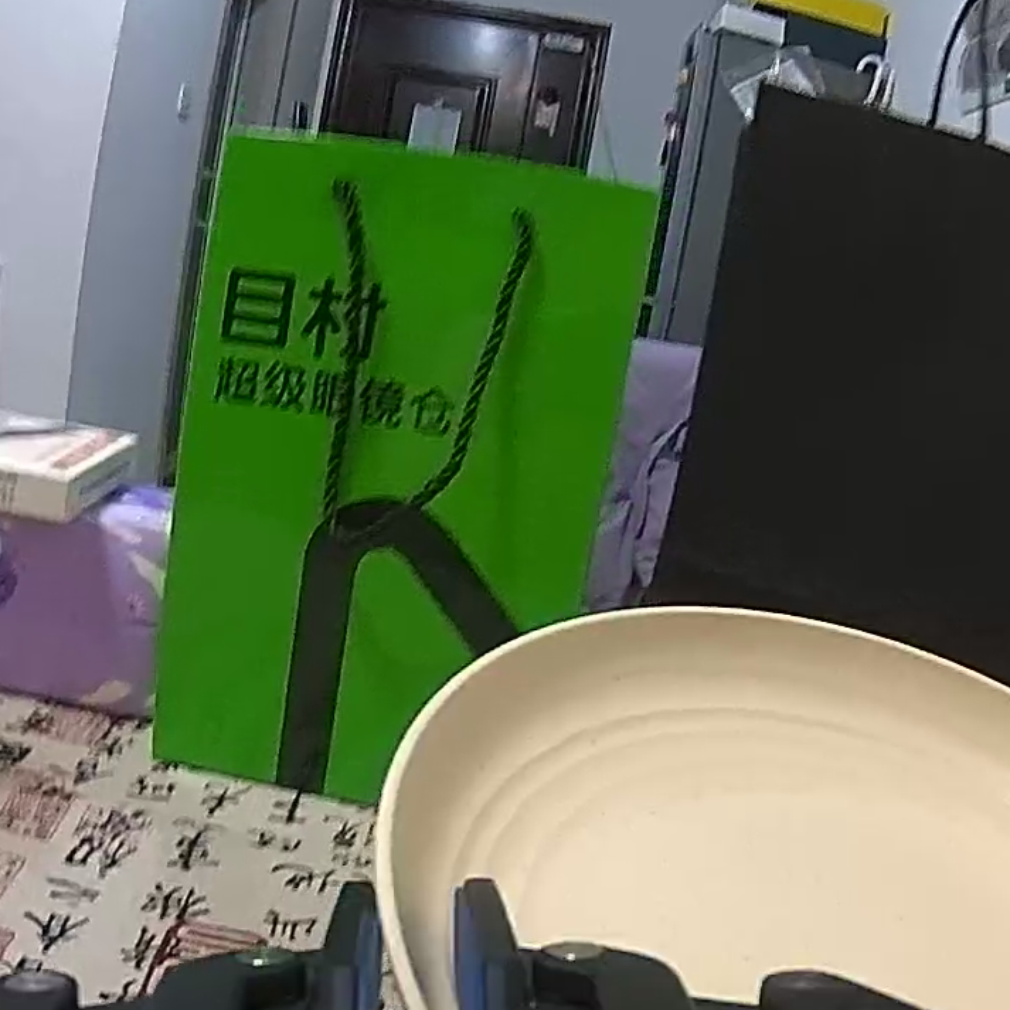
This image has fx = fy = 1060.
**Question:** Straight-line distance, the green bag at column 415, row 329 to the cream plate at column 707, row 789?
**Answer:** approx 243 mm

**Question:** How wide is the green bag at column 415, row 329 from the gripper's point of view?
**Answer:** 173 mm, roughly.

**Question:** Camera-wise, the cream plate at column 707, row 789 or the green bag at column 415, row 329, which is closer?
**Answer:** Closer: the cream plate

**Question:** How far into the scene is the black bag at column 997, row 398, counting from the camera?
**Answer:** Roughly 362 mm from the viewpoint.

